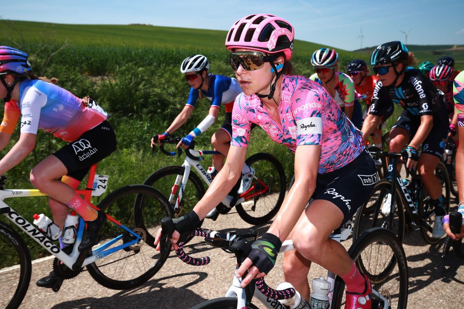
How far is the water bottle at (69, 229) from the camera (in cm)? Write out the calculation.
Edges: (73, 214), (67, 244)
True size ≈ 30.1 cm
Size in the image = √((73 - 67)² + (244 - 214)²) = 31 px
Focal length ≈ 380 px
Distance from the camera = focal length × true size / size in the image = 380 × 30.1 / 31 = 369.0 cm
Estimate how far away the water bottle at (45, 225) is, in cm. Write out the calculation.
Edges: (34, 214), (60, 237)
True size ≈ 32.9 cm
Size in the image = √((60 - 34)² + (237 - 214)²) = 35 px
Distance from the camera = focal length × true size / size in the image = 380 × 32.9 / 35 = 357.2 cm
